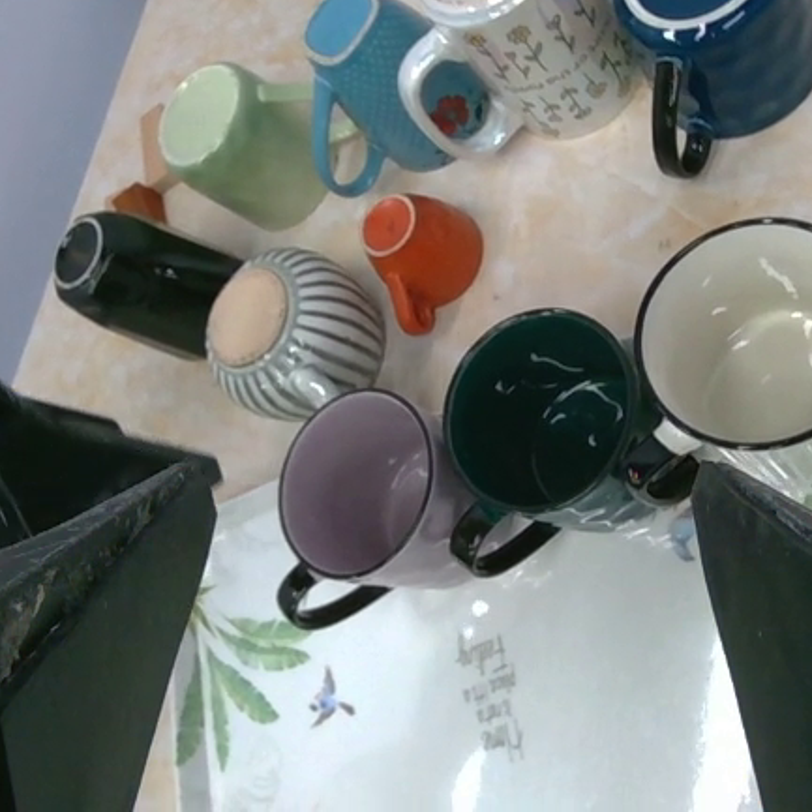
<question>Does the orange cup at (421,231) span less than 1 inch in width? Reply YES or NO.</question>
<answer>NO</answer>
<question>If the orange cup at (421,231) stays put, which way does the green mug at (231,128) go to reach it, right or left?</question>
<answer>Right</answer>
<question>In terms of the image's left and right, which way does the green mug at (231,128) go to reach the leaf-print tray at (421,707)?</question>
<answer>Right</answer>
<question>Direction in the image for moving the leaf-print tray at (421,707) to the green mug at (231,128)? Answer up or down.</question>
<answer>Up</answer>
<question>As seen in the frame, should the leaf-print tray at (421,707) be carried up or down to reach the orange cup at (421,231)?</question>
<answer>Up</answer>
